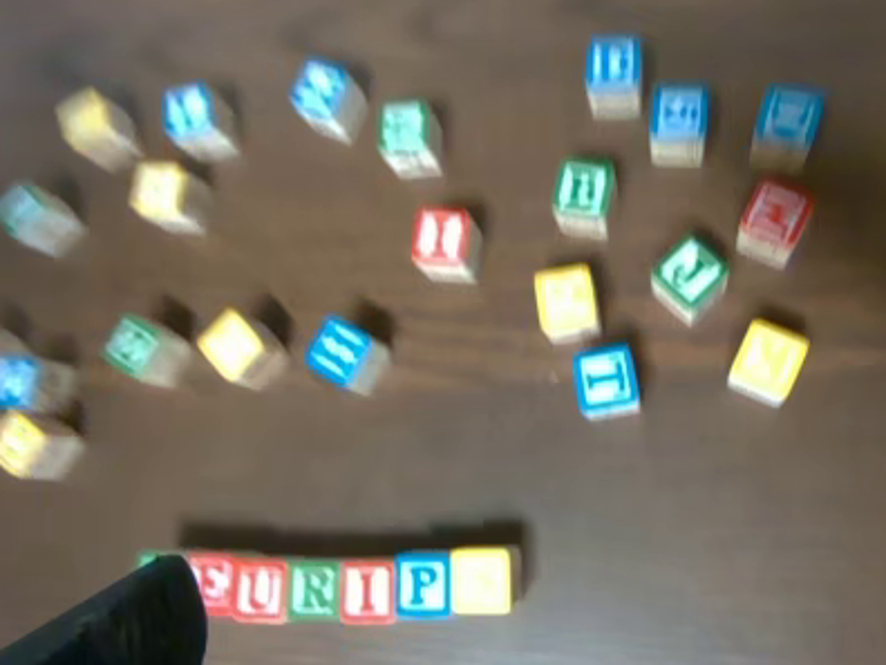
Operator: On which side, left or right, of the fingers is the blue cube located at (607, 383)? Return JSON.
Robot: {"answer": "right"}
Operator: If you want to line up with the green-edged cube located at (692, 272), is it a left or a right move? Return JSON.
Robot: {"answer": "right"}
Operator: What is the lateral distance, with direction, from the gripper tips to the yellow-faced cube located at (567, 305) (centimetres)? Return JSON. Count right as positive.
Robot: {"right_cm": 0.8}
